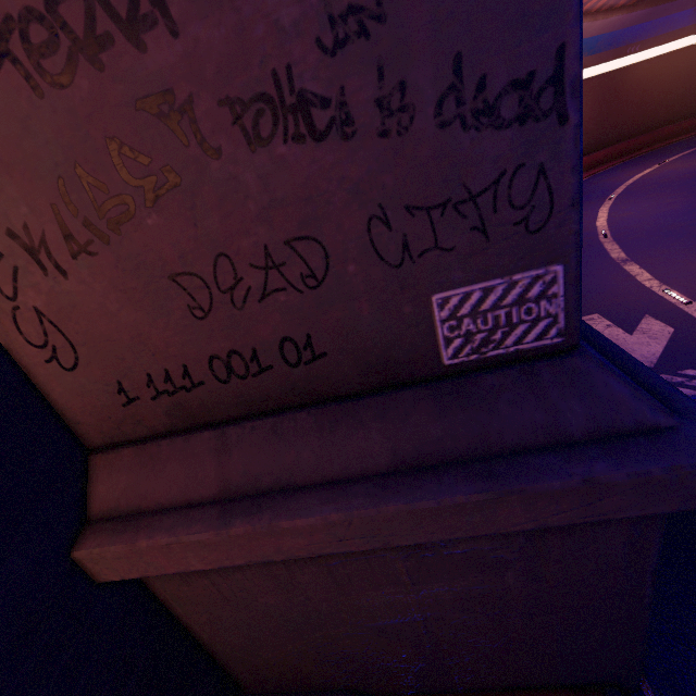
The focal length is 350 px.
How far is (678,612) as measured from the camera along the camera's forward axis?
4.69m

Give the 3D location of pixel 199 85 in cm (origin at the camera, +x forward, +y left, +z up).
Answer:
(204, 87, 154)

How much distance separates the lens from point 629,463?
2.31m

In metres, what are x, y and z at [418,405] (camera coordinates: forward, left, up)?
(2.83, -0.57, -0.46)

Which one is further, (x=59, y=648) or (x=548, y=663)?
(x=548, y=663)

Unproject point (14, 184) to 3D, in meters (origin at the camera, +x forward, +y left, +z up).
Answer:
(2.35, 2.25, 1.11)

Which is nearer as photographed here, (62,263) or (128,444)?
(62,263)

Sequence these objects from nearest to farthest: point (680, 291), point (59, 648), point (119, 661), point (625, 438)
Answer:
1. point (625, 438)
2. point (59, 648)
3. point (119, 661)
4. point (680, 291)

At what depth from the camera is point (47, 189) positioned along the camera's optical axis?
7.73 ft

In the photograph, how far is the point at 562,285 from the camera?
8.00 ft

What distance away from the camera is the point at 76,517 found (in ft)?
10.6

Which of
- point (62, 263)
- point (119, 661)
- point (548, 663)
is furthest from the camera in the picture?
point (548, 663)

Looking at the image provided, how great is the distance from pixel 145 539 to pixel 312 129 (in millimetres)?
3436

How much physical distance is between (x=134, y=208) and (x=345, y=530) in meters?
2.79

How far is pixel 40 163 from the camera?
228 cm

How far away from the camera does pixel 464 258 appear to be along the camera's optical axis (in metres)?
2.39

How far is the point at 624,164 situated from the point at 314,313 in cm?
4222

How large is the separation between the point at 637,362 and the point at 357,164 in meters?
3.00

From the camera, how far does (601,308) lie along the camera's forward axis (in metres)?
11.8

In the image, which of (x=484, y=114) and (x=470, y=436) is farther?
(x=470, y=436)

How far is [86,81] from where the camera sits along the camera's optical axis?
2.06m

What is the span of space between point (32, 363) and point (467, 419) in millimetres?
3720

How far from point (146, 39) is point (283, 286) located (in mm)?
1561
